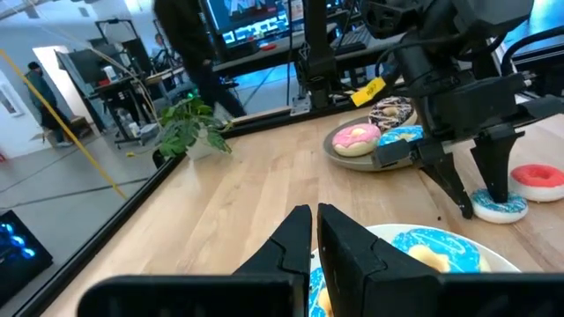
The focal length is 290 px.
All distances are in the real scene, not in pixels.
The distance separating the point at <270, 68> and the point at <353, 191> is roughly 35.0 inches.
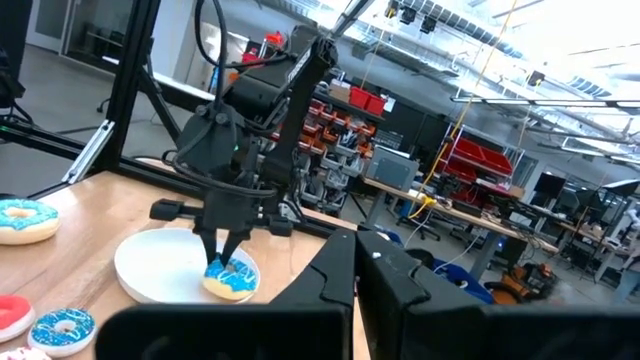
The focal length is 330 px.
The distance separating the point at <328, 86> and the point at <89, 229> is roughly 74.2 inches.
